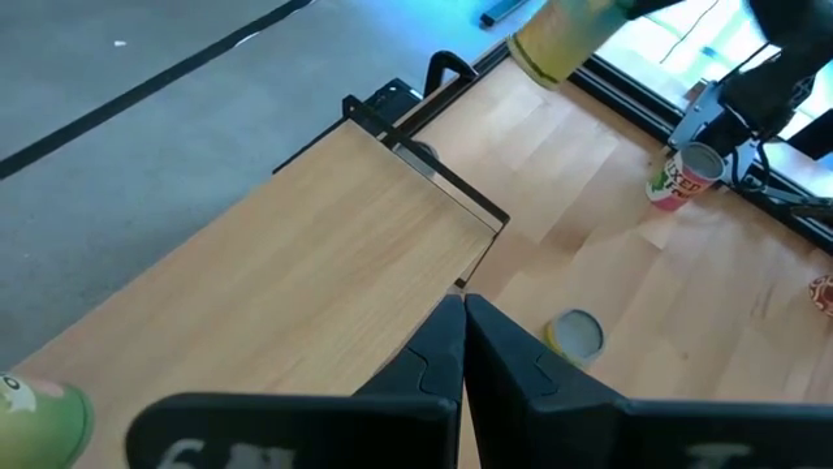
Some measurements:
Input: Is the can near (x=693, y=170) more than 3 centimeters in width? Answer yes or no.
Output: yes
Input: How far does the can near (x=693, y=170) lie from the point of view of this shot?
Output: 58.3 centimeters
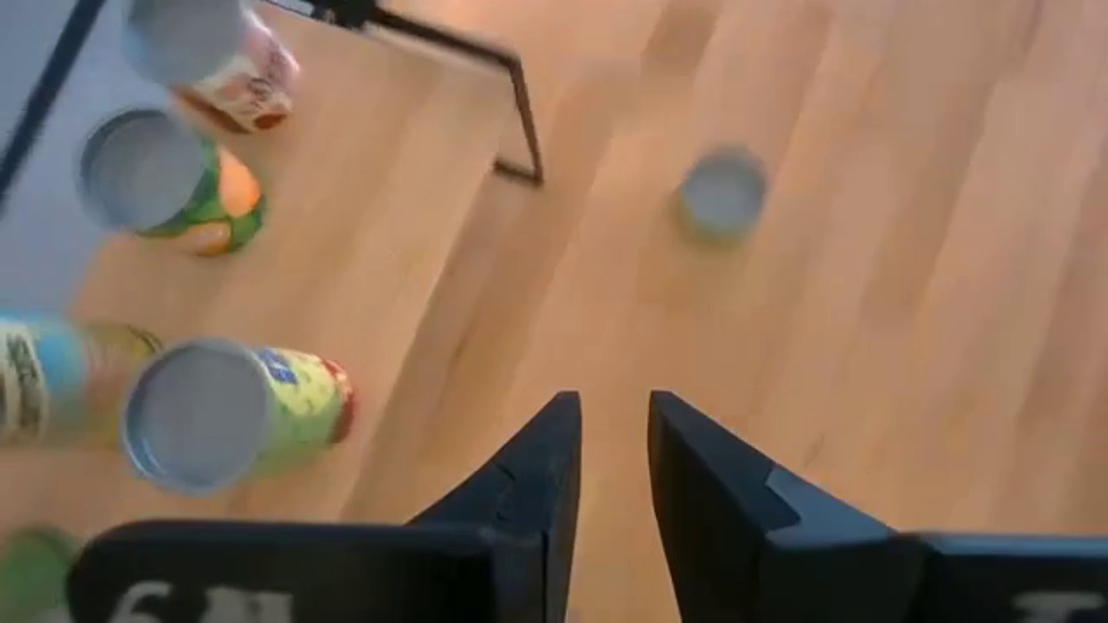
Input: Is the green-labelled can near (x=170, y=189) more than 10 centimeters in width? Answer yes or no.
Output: no
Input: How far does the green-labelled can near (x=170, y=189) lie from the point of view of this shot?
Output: 27.2 centimeters
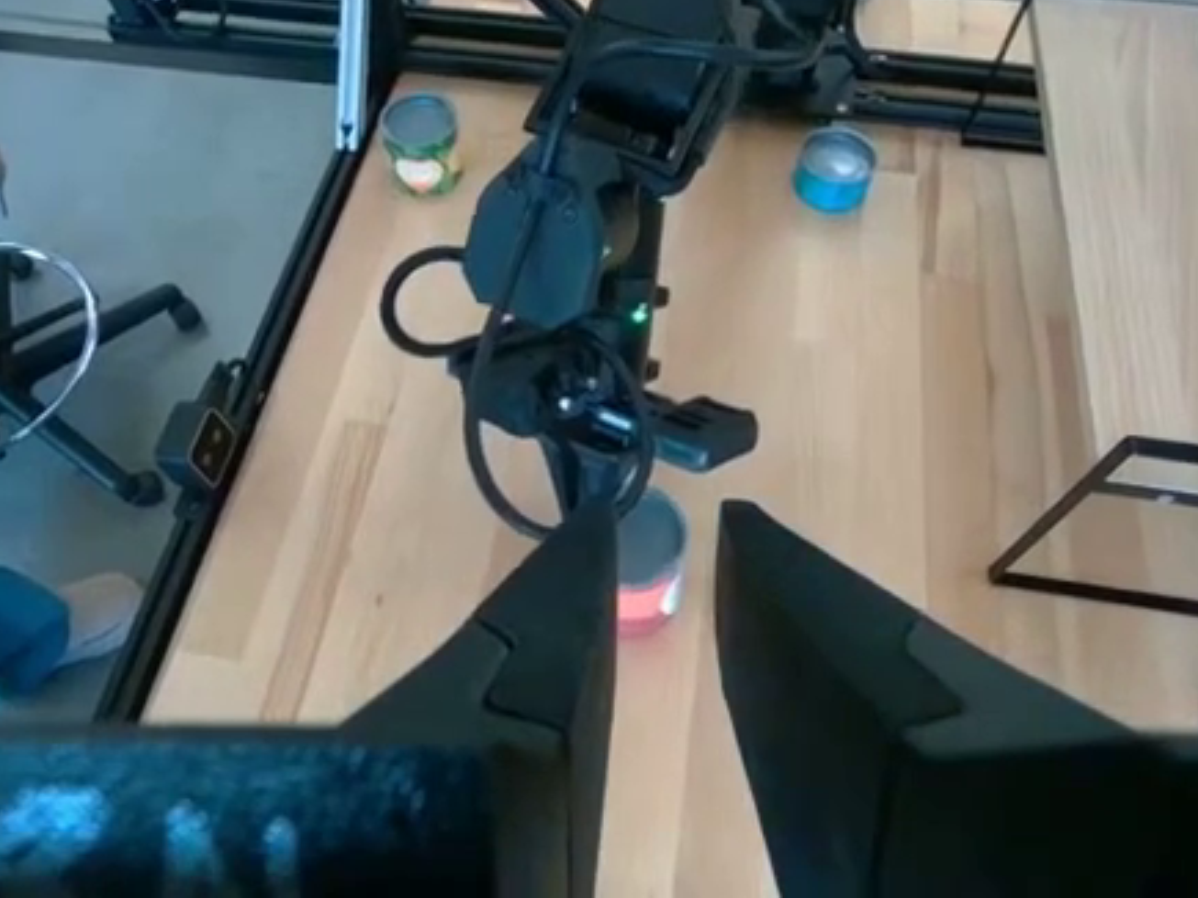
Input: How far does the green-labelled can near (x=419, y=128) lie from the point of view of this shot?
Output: 72.1 centimeters
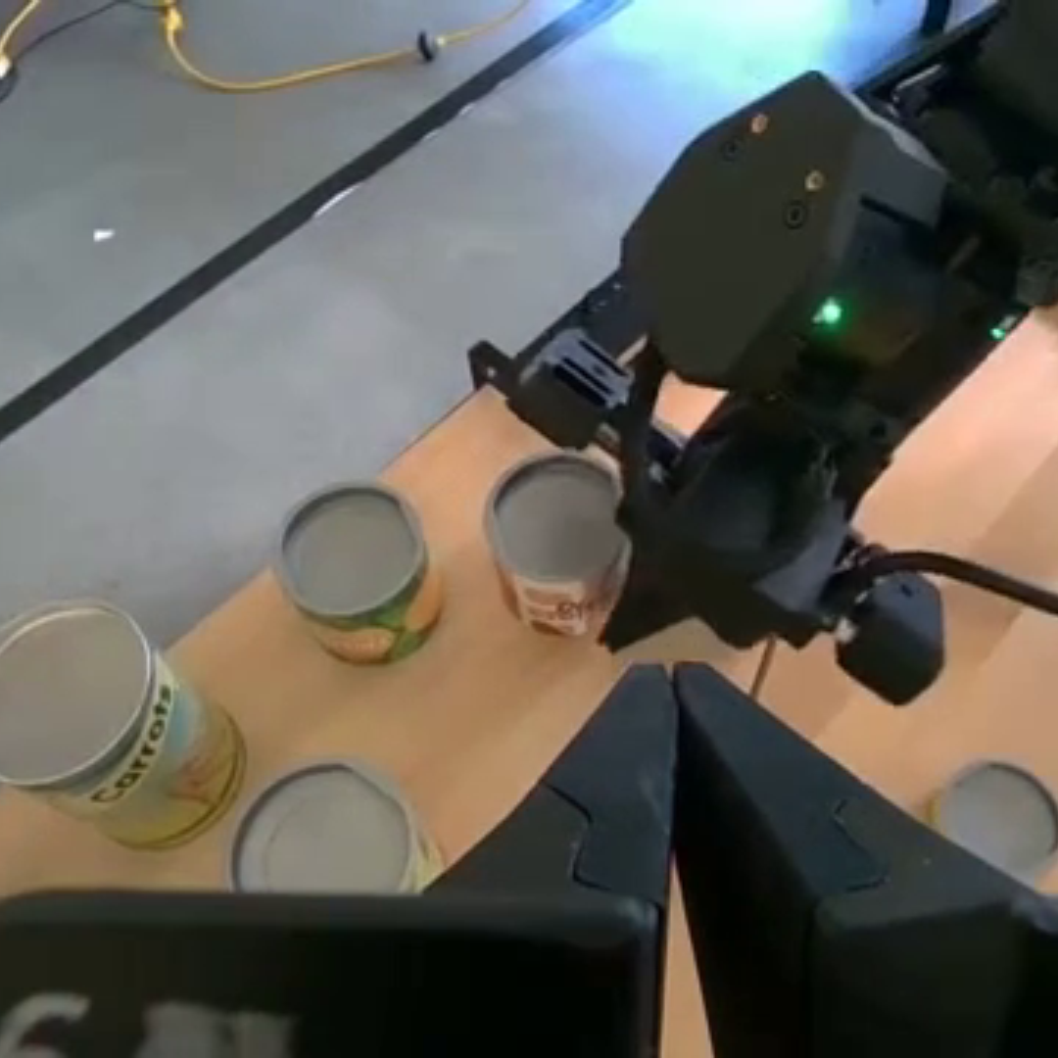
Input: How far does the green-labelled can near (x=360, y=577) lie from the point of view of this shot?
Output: 40.2 centimeters
